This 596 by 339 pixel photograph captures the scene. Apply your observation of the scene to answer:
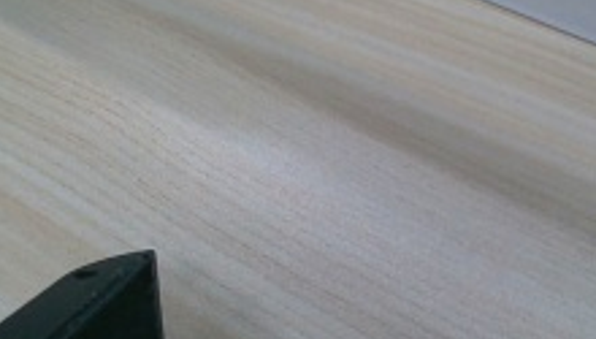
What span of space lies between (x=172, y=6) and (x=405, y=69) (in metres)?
0.06

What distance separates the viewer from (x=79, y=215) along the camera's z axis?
4.60 inches

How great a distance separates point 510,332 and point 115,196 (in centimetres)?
7.8

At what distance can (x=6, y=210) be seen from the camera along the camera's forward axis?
0.392 feet

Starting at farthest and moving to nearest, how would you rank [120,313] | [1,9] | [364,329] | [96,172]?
[1,9], [96,172], [364,329], [120,313]

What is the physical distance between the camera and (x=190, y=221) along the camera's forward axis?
0.11 meters

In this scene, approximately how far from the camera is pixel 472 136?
117 mm

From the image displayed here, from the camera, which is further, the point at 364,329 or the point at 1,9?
the point at 1,9

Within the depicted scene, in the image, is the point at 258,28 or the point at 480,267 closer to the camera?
the point at 480,267

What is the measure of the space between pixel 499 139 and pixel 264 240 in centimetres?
5.1

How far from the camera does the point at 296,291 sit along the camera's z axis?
4.04 inches

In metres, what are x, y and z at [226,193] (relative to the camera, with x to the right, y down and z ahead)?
(-0.013, 0.005, 0.116)

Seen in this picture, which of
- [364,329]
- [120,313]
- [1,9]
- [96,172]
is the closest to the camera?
[120,313]

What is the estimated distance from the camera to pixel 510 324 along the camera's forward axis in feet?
0.31

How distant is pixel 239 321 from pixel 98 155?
4.7cm

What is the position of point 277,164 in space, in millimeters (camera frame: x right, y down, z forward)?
(-4, -1, 118)

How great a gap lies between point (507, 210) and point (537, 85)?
0.105 feet

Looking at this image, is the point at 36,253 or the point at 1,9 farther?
the point at 1,9

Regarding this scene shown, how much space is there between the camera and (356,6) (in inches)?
5.53

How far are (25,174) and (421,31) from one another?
0.288 feet

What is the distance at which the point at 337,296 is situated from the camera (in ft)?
0.33

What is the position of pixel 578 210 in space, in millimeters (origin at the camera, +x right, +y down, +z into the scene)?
(53, 7, 104)

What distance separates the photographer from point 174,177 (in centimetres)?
11.9
